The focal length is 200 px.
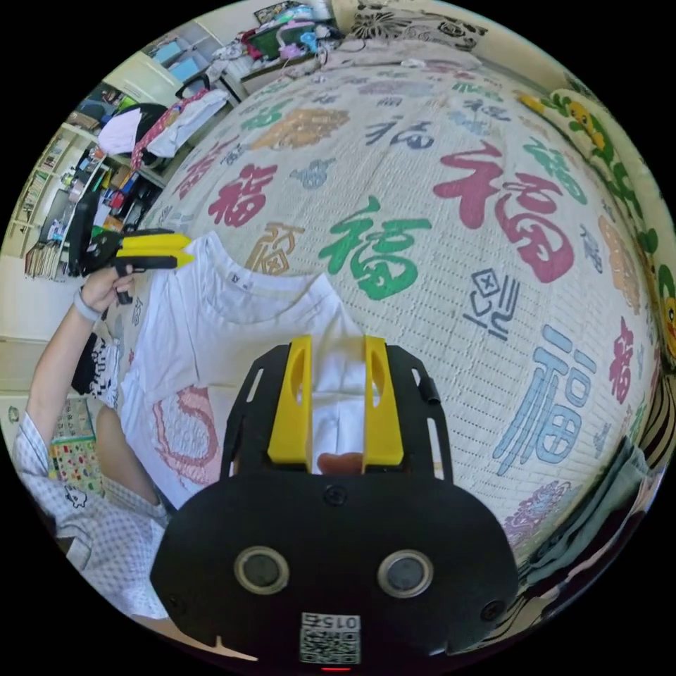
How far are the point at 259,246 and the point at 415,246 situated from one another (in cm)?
19.6

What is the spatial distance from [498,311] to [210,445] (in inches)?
16.34

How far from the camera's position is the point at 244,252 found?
242mm

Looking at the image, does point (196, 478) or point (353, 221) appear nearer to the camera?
point (353, 221)

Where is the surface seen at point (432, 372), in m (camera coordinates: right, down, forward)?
(0.092, 0.029, 0.174)

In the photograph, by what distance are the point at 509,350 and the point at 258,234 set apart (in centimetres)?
33.5

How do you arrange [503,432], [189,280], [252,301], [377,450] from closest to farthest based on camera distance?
[377,450], [503,432], [252,301], [189,280]

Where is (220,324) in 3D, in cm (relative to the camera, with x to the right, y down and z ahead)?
(-16.1, -2.4, 24.4)

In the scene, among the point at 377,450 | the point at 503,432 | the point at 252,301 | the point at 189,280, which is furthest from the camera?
the point at 189,280

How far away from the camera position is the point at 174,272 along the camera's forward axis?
11.43 inches

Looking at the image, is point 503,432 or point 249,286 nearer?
point 503,432

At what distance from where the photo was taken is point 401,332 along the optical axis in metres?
0.183

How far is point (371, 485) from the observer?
0.152 ft

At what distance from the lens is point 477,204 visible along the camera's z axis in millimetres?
167

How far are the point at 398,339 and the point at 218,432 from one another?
10.67 inches

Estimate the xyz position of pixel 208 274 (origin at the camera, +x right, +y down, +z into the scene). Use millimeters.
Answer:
(-200, -104, 260)

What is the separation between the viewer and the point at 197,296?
26.3cm

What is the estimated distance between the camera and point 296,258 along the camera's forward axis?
21.7 cm

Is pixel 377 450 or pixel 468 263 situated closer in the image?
pixel 377 450

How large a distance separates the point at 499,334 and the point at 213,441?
1.288ft

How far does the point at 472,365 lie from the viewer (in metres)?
0.165

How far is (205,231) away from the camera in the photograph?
0.273m

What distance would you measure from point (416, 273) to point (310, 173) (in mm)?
216
